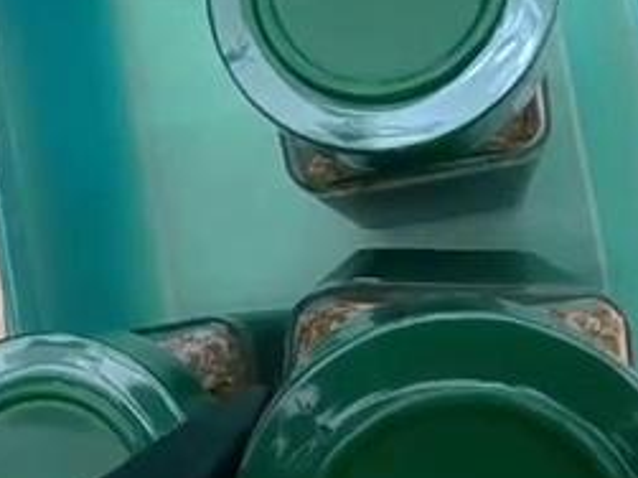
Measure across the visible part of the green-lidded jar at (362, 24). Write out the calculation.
Real size ≈ 4.1 cm
Opposite edges: (212, 24), (552, 24)
Size in pixels = 552 - 212 = 340 px
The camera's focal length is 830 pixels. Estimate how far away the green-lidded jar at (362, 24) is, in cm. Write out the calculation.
Depth = focal length · real size / size in pixels = 830 · 4.1 / 340 = 10.0 cm
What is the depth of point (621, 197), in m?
0.199
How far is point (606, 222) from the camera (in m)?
0.200
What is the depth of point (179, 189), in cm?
21.4
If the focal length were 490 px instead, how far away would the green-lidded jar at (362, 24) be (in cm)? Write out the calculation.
Depth = focal length · real size / size in pixels = 490 · 4.1 / 340 = 5.9 cm
